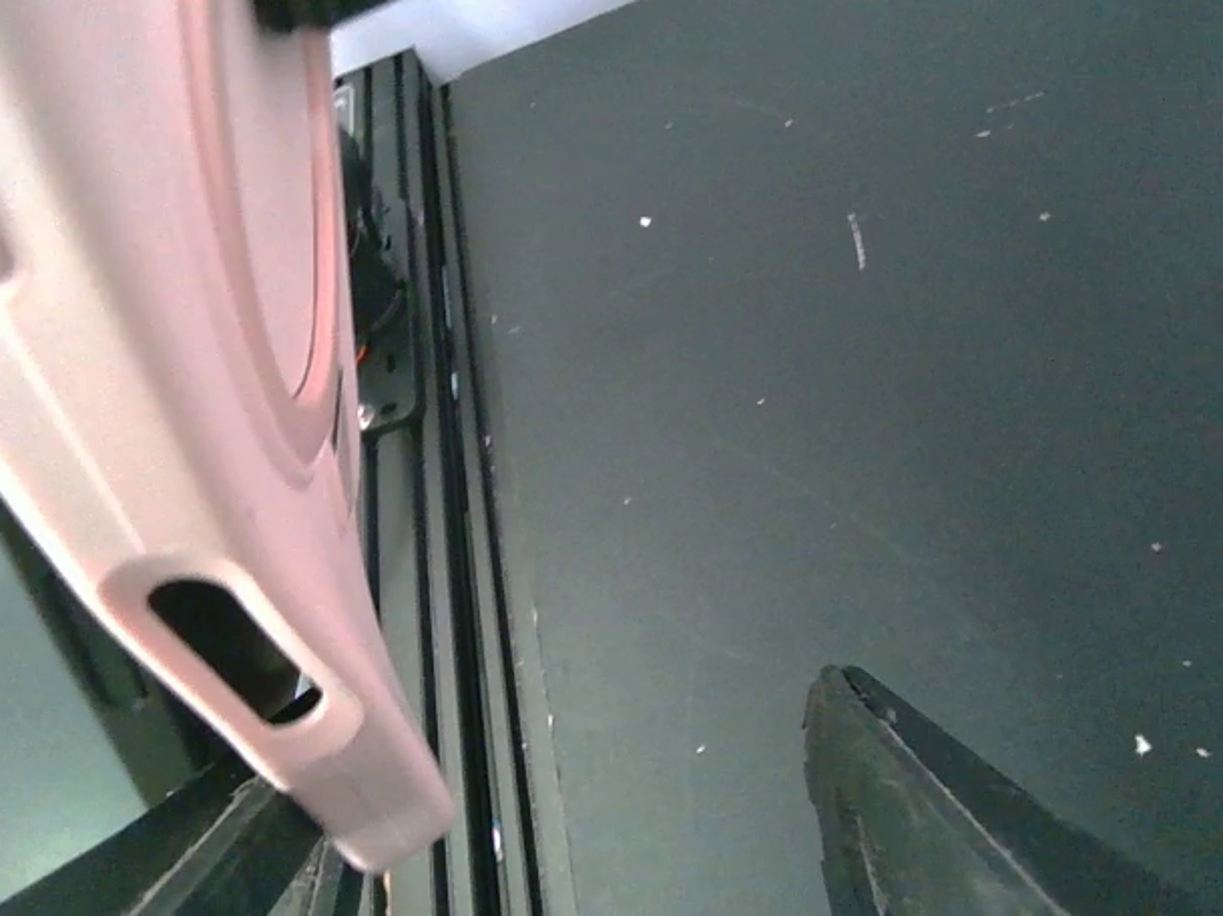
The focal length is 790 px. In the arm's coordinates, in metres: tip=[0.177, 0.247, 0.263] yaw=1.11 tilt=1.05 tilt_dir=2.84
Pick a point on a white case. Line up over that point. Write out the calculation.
White case: at (145, 332)
Where the gripper would land: (771, 867)
Gap right in the image ≈ -0.005 m
Gap up in the image ≈ 0.003 m
Image right, in the arm's axes = (cos(yaw), sin(yaw)) = (cos(1.11), sin(1.11)) = (0.445, 0.896)
Image up, in the arm's axes = (-sin(yaw), cos(yaw)) = (-0.896, 0.445)
Move = gap right × image right + gap up × image up = -0.005 × (0.445, 0.896) + 0.003 × (-0.896, 0.445) = (-0.005, -0.003) m
Target = tip + move = (0.177, 0.247) + (-0.005, -0.003) = (0.172, 0.244) m
Distance to move = √((-0.005)² + (-0.003)²) = 0.006 m
Lined up to begin with (within 0.02 m)? 0.006 < 0.02, so yes
